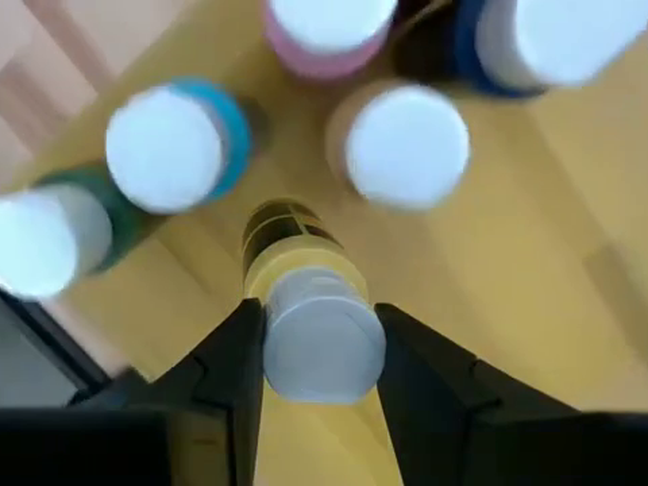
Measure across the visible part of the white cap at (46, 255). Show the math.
Physical size: about 2.7 cm
Opposite edges: (32, 189), (55, 293)
Size in pixels = sqrt((55 - 32)^2 + (293 - 189)^2) = 107 px
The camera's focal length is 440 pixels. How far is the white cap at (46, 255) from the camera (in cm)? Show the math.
Distance = focal length * physical size / size in pixels = 440 * 2.7 / 107 = 11.1 cm
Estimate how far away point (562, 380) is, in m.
0.23
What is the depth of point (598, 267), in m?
0.20
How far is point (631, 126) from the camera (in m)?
0.18
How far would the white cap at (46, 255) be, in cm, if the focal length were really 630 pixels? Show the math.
Distance = focal length * physical size / size in pixels = 630 * 2.7 / 107 = 15.9 cm
